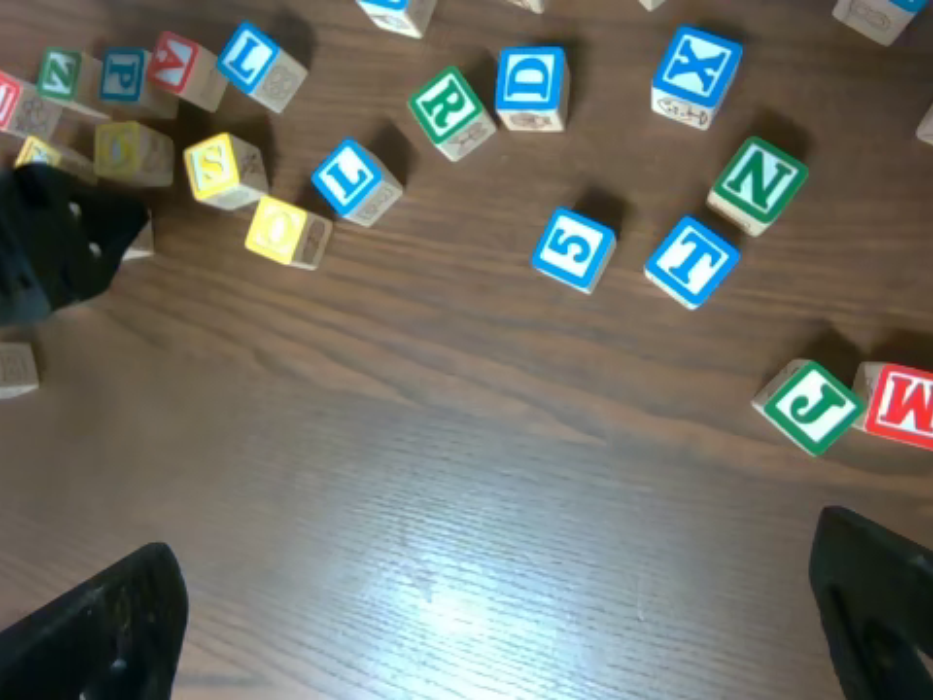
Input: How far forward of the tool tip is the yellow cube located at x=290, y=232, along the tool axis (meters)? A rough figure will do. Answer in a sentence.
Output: The along-axis distance from the fingertips to the yellow cube located at x=290, y=232 works out to 0.25 meters.
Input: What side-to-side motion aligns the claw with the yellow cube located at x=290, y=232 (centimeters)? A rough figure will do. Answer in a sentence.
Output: Relative to the jaws, the side-to-side position of the yellow cube located at x=290, y=232 is 10 centimeters to the left.
